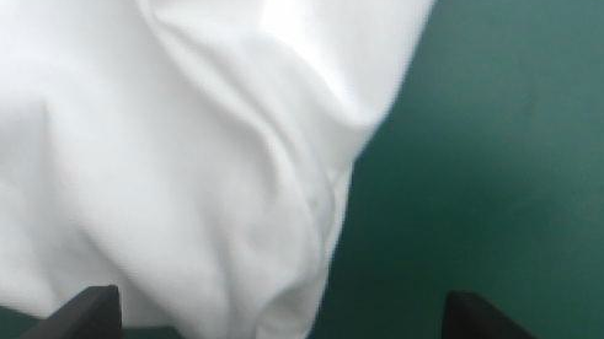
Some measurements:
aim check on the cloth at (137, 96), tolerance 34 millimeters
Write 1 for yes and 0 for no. 0
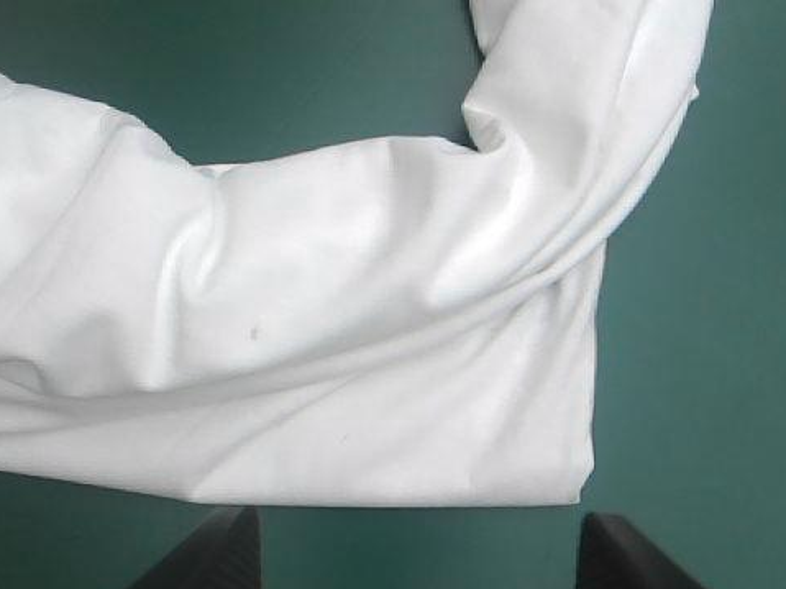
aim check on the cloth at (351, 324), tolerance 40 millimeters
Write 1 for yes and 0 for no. 1
